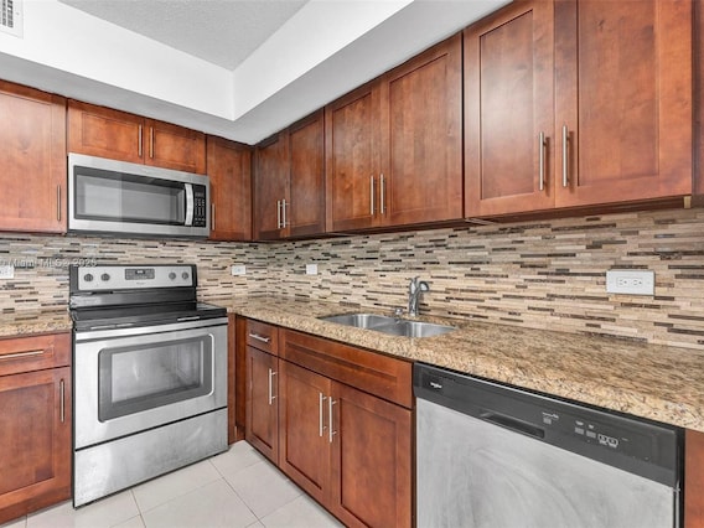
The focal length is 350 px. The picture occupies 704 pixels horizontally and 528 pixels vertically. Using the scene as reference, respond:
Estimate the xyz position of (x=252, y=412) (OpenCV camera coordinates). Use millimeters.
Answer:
(-645, 951, 2237)

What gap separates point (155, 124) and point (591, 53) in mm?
2347

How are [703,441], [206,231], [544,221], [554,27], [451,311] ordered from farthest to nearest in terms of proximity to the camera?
[206,231] → [451,311] → [544,221] → [554,27] → [703,441]

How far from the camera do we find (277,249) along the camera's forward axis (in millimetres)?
3131

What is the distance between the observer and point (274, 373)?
202 centimetres

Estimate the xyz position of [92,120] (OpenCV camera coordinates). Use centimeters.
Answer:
(-155, -85, 202)

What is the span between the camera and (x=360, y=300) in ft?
7.90

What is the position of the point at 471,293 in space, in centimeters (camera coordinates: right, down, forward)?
(60, 15, 183)

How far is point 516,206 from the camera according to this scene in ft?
4.38

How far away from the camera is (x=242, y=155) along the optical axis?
2736 millimetres

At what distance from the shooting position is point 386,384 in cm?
139

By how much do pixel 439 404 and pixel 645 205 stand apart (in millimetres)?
927

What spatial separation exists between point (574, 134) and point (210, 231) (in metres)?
2.20

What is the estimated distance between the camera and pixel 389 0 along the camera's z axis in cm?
137

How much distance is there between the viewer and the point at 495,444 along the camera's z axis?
108 cm

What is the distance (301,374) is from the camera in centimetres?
181

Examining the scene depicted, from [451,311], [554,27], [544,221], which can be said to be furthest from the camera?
[451,311]

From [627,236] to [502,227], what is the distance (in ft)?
1.54

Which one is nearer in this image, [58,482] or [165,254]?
[58,482]

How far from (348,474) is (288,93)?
1.97 metres

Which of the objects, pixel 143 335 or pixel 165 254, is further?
pixel 165 254

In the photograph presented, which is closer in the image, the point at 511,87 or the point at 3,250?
the point at 511,87

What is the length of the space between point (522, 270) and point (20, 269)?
2.81 metres
